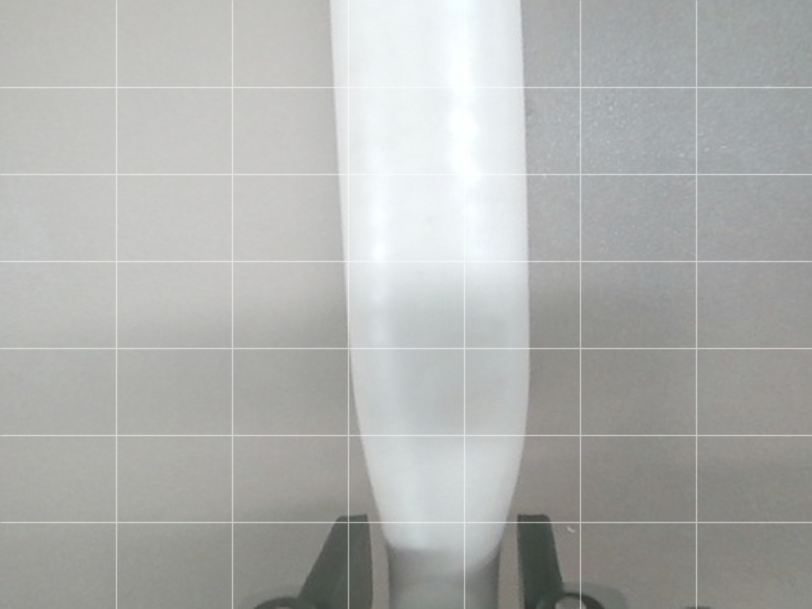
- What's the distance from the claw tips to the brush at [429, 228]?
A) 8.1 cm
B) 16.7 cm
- A
